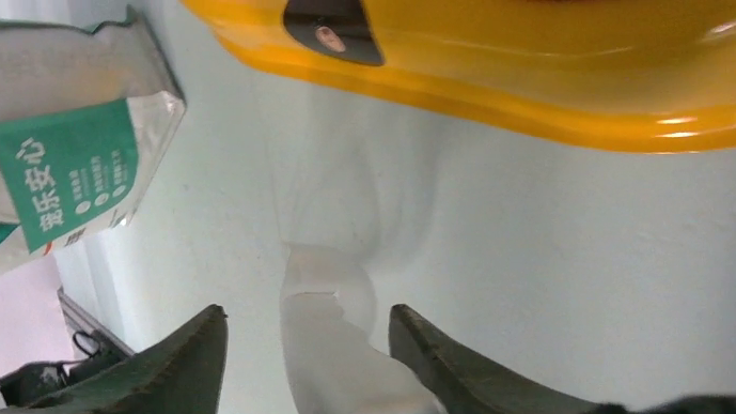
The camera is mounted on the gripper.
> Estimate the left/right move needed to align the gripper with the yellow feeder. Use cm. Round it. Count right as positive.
9
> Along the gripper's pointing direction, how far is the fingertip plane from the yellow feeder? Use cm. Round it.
4
